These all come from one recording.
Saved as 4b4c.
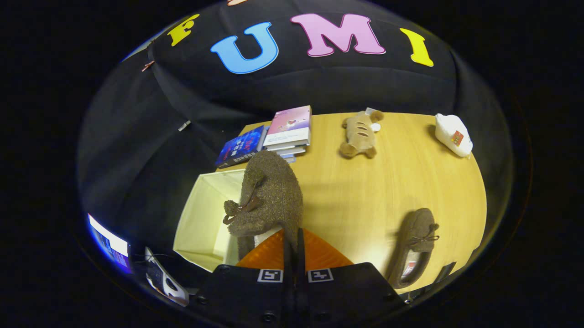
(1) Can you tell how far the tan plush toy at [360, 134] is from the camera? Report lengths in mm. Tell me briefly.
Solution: 440 millimeters.
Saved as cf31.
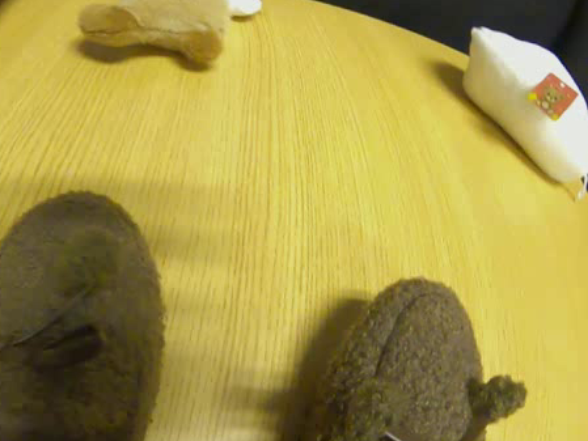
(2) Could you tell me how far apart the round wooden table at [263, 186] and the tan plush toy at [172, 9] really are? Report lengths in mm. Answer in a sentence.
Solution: It comes to 186 millimeters.
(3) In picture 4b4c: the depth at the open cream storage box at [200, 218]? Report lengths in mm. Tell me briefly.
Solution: Maybe 356 millimeters.
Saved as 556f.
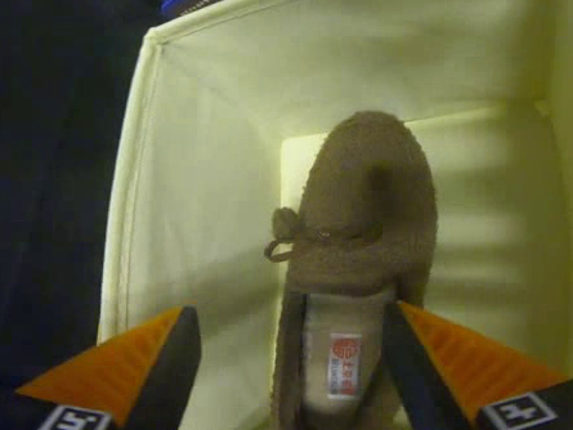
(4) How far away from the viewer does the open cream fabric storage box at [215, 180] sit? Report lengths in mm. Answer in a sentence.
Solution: It's about 229 millimeters away.
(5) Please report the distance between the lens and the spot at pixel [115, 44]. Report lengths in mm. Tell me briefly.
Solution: Looks like 756 millimeters.
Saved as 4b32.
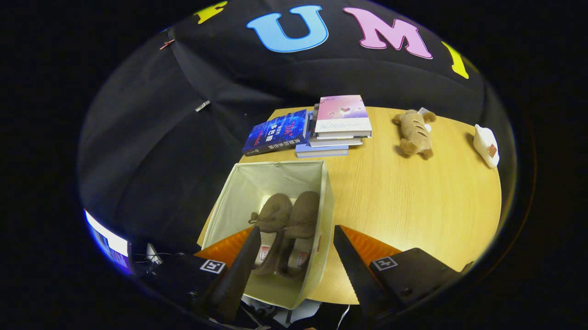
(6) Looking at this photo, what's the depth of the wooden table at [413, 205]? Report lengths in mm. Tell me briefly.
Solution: 284 millimeters or so.
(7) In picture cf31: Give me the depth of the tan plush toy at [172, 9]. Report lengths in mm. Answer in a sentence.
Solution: It's about 302 millimeters away.
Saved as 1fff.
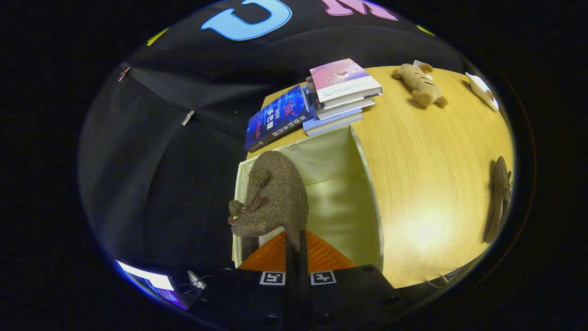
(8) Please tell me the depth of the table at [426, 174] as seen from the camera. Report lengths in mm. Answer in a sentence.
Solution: The depth is 228 millimeters.
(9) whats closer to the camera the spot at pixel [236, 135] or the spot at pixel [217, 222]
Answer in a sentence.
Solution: The spot at pixel [217, 222] is the nearer one.
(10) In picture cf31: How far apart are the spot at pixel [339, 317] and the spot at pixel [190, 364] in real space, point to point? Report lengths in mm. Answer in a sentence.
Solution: I'd say 86 millimeters.
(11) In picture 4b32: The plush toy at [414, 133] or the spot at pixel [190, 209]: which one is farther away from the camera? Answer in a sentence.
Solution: The spot at pixel [190, 209] is further.
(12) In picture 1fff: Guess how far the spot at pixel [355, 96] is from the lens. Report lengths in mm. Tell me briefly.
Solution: About 297 millimeters.
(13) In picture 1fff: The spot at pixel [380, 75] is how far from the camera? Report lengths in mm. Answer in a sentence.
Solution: Its depth is about 383 millimeters.
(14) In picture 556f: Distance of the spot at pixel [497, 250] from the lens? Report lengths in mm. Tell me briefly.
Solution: Around 234 millimeters.
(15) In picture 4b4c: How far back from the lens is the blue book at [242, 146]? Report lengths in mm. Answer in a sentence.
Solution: It's 591 millimeters away.
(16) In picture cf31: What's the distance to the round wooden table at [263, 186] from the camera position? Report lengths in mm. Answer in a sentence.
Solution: It's roughly 270 millimeters from the lens.
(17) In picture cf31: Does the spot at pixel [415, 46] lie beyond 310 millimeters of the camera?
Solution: yep
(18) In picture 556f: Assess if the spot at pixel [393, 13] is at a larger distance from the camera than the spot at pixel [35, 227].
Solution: nope
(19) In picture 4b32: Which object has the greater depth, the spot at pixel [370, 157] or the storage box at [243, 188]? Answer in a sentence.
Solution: The spot at pixel [370, 157] sits farther back.
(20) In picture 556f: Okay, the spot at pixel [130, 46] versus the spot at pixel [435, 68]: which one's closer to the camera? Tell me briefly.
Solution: Going with the spot at pixel [435, 68].
